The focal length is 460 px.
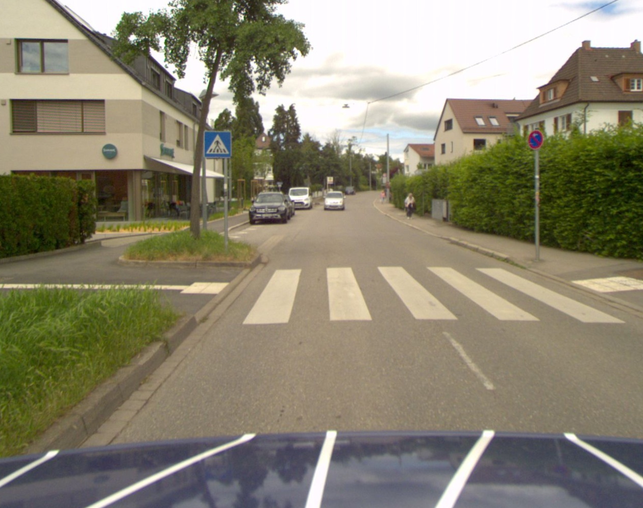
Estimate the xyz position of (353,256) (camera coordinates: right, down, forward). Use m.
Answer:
(0.83, 0.03, 11.92)

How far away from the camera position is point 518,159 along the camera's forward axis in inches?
506

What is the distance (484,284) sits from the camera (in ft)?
28.1

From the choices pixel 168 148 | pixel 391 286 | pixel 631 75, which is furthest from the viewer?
pixel 631 75

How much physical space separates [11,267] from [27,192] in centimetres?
166

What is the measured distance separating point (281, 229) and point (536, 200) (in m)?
11.5

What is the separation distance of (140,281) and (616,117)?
116ft

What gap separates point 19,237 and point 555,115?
121 feet

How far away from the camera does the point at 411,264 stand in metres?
10.5

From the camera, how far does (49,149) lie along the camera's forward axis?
22.8 meters

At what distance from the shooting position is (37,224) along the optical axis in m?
10.7

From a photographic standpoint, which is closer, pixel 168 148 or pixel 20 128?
pixel 20 128

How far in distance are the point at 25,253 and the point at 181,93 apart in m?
31.4

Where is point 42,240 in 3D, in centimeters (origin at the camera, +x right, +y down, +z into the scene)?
(-650, -37, 1104)

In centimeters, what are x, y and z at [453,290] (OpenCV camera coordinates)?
(221, 58, 784)

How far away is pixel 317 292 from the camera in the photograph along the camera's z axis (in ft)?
26.0

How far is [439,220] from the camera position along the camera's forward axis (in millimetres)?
24349

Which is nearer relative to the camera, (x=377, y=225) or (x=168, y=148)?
(x=377, y=225)

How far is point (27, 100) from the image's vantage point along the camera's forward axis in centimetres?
2249

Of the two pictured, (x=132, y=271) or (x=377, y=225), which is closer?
(x=132, y=271)

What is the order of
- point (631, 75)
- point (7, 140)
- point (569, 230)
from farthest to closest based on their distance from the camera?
1. point (631, 75)
2. point (7, 140)
3. point (569, 230)

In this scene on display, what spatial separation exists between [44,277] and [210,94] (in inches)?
199

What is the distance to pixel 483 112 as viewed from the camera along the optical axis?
179ft
